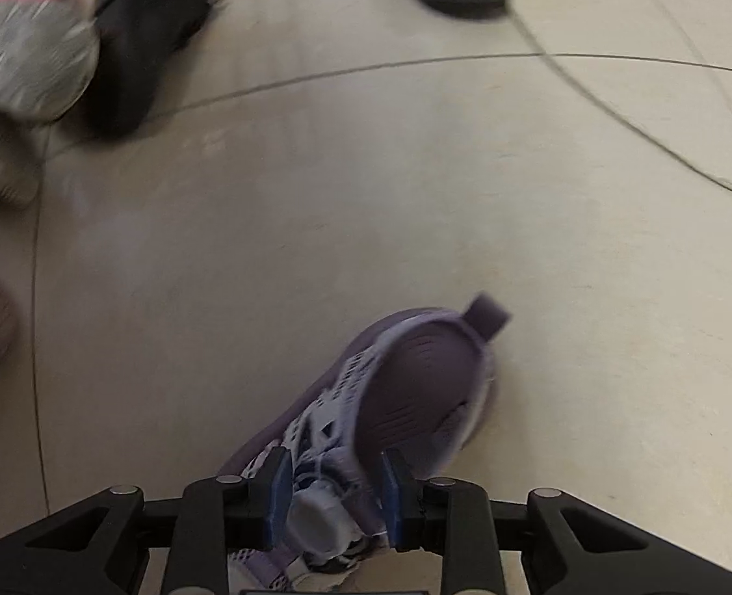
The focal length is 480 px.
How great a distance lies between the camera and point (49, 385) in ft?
0.823

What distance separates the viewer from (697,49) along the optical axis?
36.0 cm

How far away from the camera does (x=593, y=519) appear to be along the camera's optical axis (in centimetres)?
7.5

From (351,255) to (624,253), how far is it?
0.176 m

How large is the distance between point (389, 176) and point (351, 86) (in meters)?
0.082

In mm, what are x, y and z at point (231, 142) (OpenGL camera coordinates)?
(-88, 106, -305)

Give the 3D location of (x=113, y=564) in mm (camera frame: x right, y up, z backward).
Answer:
(-39, -41, -58)

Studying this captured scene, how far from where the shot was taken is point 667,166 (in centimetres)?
30.7

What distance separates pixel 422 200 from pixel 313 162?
0.073 metres

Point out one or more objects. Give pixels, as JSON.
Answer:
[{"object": "purple sandal", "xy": [414, 407]}]

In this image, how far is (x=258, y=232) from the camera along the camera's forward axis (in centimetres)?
28.3

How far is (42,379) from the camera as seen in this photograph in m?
0.252

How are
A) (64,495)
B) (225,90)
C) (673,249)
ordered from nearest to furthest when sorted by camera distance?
(64,495) → (673,249) → (225,90)

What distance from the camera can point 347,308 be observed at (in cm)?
26.7

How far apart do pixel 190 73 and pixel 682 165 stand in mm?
386

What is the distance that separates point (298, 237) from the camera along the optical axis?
28.2cm

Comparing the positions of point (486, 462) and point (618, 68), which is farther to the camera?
point (618, 68)

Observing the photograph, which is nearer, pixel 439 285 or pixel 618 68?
pixel 439 285
